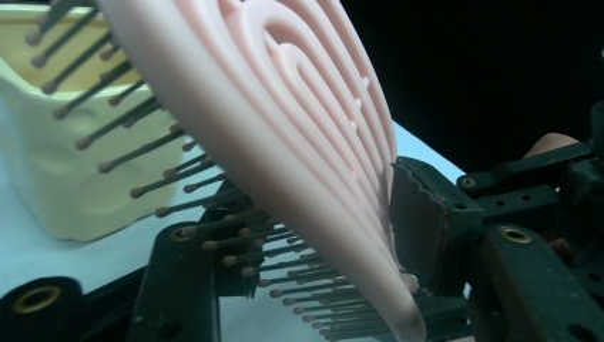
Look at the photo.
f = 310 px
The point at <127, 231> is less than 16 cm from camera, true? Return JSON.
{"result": false}
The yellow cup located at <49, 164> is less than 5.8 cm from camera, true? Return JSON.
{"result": false}
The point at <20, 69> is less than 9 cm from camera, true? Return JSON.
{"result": false}
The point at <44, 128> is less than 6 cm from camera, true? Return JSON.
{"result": false}
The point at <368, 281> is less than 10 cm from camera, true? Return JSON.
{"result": true}
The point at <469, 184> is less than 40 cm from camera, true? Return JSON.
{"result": true}
